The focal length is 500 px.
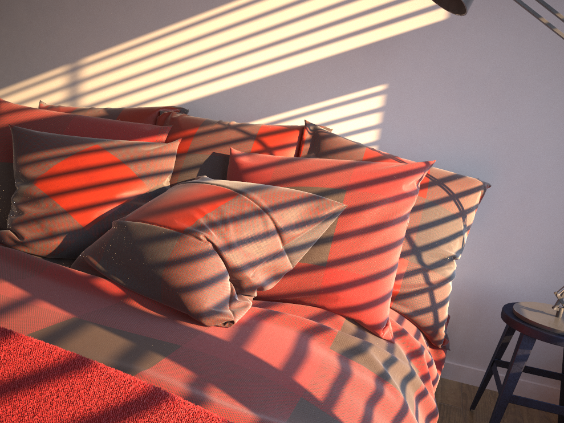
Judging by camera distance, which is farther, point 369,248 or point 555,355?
point 555,355

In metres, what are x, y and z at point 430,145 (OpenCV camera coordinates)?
(0.62, -0.27, 2.12)

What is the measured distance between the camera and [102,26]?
2.52 meters

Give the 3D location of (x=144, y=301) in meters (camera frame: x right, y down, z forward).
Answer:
(-0.36, 0.24, 1.32)

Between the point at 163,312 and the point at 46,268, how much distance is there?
41 cm

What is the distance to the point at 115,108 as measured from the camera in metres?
2.33

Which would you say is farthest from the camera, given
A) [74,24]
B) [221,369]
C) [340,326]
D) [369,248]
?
[74,24]

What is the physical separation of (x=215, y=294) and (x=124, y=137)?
3.44 ft

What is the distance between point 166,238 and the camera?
4.35 feet

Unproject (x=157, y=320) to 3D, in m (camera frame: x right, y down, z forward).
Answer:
(-0.30, 0.27, 1.22)

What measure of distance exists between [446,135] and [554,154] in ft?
1.34

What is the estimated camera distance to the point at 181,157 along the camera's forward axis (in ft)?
6.66

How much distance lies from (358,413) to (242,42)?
1.76 metres

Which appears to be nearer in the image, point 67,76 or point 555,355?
point 555,355

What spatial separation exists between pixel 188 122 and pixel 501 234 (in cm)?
138

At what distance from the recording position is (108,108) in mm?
2331

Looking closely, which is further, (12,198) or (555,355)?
(555,355)

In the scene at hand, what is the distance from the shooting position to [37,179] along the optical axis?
171 cm

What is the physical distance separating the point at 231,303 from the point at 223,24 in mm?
1499

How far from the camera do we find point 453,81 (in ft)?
6.75

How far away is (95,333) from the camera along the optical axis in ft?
3.56

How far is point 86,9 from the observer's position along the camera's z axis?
8.32ft

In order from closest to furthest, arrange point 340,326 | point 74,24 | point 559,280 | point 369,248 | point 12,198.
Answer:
point 340,326 → point 369,248 → point 12,198 → point 559,280 → point 74,24
